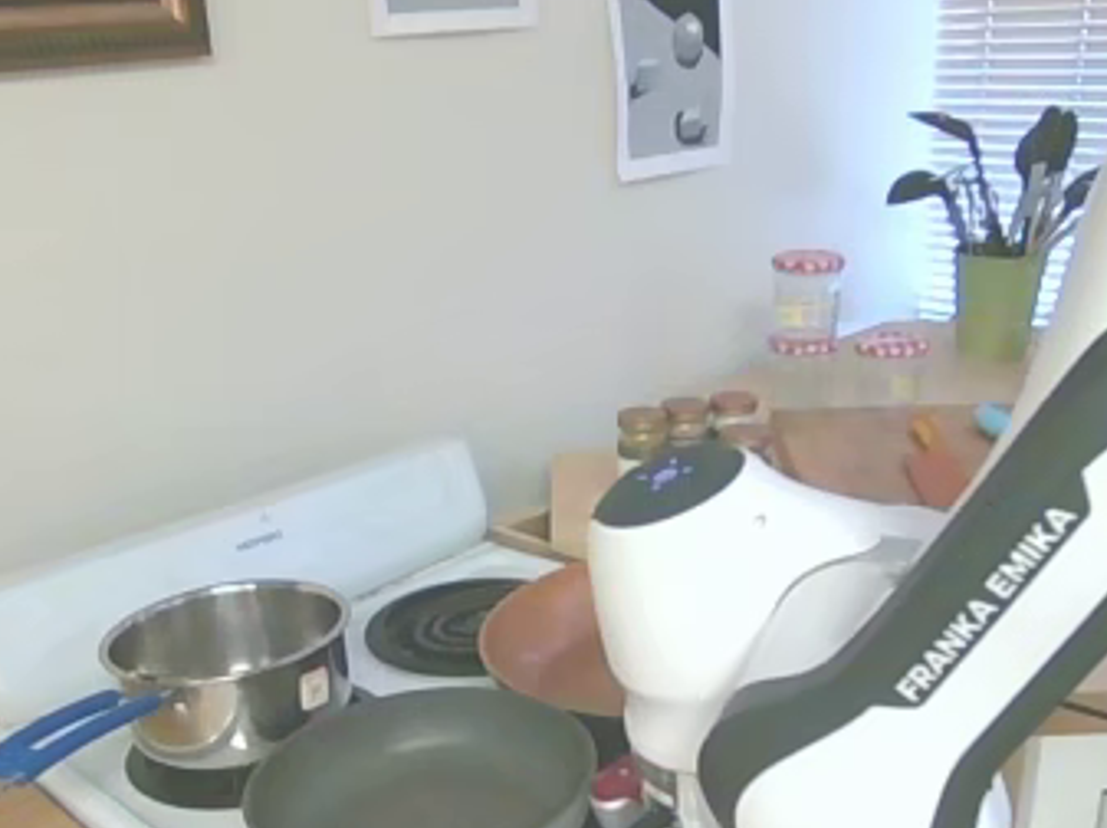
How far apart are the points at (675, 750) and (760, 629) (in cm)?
7.2
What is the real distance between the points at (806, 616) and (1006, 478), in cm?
12.6
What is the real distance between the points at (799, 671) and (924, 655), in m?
0.06
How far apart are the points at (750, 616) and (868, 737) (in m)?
0.12
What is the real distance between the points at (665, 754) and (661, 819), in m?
0.04
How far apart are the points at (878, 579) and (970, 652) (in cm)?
9.6
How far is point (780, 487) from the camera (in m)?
0.53
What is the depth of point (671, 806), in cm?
59.5
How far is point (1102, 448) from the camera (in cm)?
36.3
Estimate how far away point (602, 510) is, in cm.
55.1
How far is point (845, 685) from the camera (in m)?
0.43
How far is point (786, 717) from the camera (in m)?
0.44
